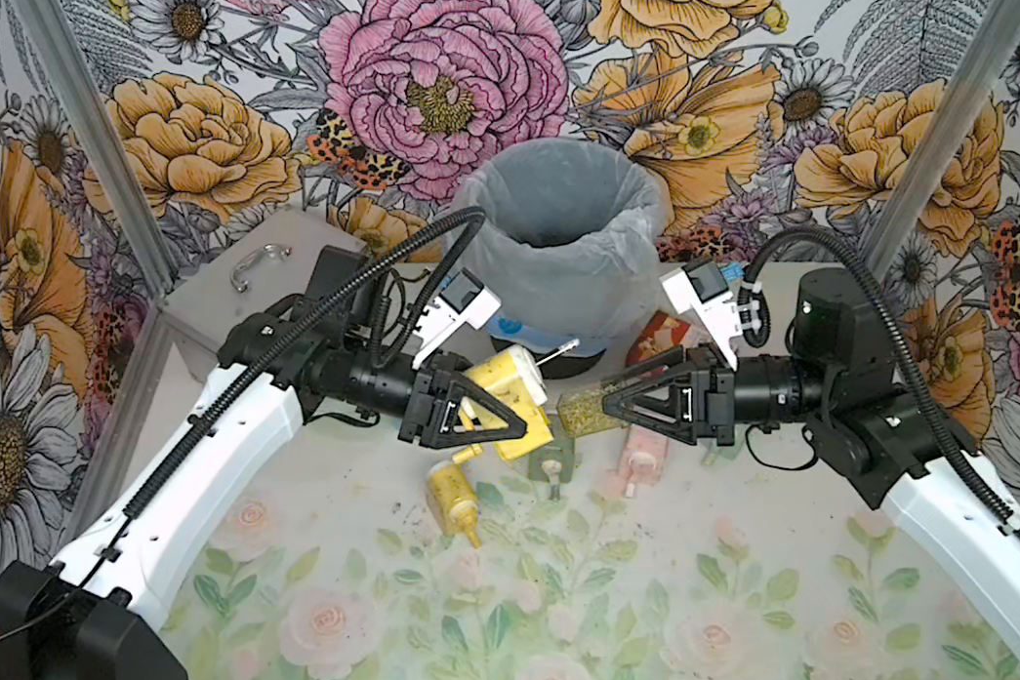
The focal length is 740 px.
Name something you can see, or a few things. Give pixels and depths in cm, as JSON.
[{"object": "yellow pencil sharpener", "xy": [454, 500], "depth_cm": 88.3}]
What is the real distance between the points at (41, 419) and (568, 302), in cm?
68.6
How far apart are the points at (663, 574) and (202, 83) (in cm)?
88.4
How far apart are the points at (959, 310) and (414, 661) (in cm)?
88.3
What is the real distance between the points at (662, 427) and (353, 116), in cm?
68.3
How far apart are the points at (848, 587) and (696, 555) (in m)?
0.182
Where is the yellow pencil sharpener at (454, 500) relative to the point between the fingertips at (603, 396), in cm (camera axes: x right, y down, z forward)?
-14.1, 14.3, 24.0
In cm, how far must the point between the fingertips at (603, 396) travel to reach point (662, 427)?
6.1
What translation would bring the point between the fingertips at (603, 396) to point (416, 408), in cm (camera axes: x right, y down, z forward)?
-15.9, 0.7, -3.6
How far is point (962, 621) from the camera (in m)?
0.866
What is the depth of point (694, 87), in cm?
102.7
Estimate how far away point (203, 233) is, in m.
1.226
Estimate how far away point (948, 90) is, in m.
1.025
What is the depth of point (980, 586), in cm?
47.6
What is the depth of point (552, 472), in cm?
94.3
